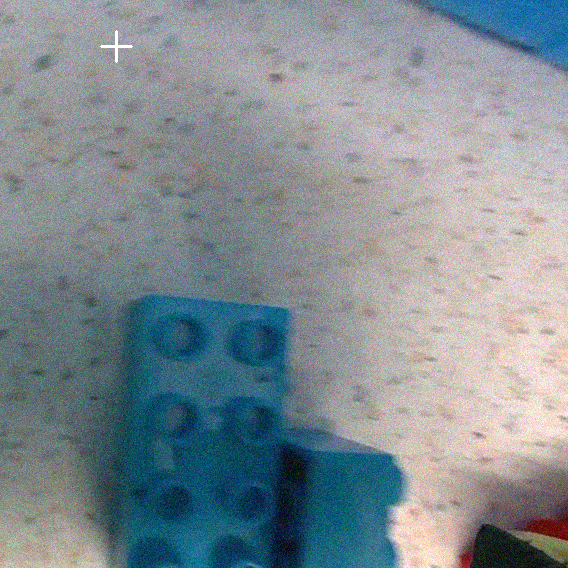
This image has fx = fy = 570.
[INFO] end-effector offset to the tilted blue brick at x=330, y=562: 21 millimeters right, 14 millimeters down, 12 millimeters forward.
